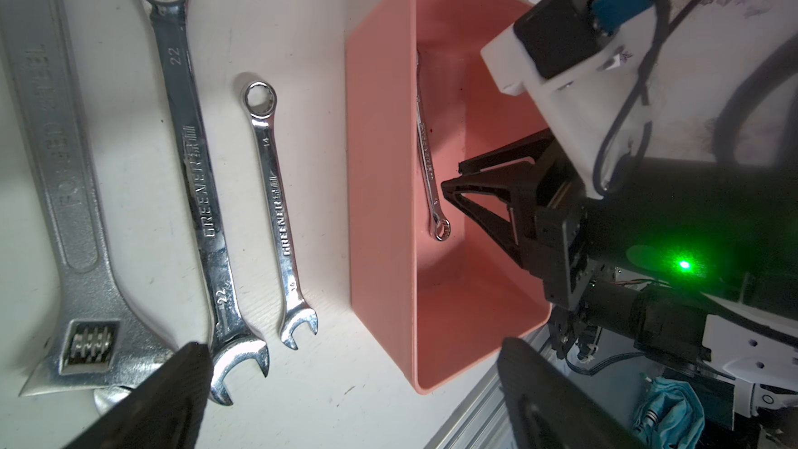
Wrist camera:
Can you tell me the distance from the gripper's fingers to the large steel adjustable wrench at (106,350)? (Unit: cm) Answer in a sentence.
Measured at the fingertips, my distance to the large steel adjustable wrench at (106,350) is 14.8 centimeters.
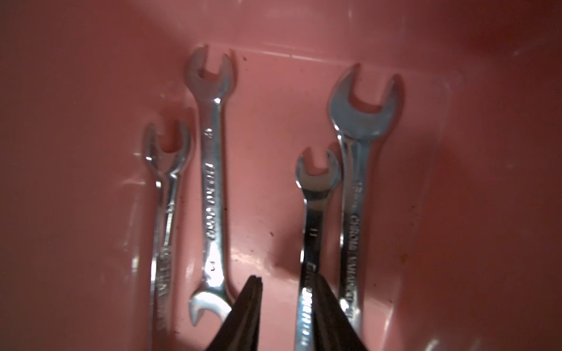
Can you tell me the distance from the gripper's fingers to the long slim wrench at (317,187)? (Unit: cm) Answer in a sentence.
Measured at the fingertips, my distance to the long slim wrench at (317,187) is 4.9 centimeters.
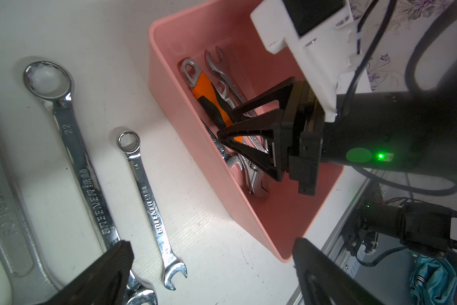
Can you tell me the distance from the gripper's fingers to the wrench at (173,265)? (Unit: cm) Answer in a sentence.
Measured at the fingertips, my distance to the wrench at (173,265) is 13.6 centimeters.
